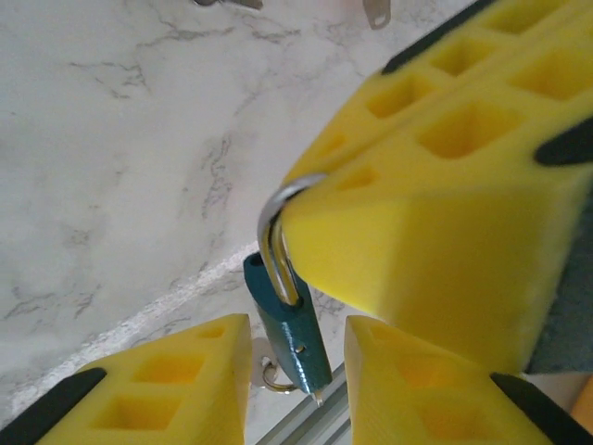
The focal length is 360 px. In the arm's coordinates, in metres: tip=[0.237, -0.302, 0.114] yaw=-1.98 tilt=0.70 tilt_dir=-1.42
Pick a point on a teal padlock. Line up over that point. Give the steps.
Teal padlock: pixel (289, 334)
Going straight down, the gripper lands at: (298, 334)
Offset right in the picture ≈ -0.009 m
Offset up in the picture ≈ 0.005 m
Picture right, in the arm's axes = (cos(yaw), sin(yaw)) = (cos(-1.98), sin(-1.98)) = (-0.398, -0.917)
Picture up, in the arm's axes = (-sin(yaw), cos(yaw)) = (0.917, -0.398)
Move = offset right * picture right + offset up * picture up = -0.009 * (-0.398, -0.917) + 0.005 * (0.917, -0.398) = (0.008, 0.006) m
New position = tip + move = (0.237, -0.302) + (0.008, 0.006) = (0.245, -0.296) m
Distance to move = sqrt(0.008^2 + 0.006^2) = 0.010 m
Lined up to begin with (within 0.02 m)? 0.010 < 0.02, so yes
